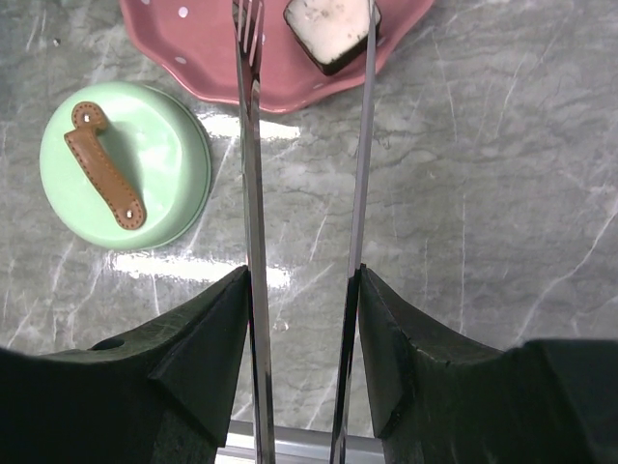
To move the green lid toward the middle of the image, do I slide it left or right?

right

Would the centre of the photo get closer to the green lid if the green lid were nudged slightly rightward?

yes

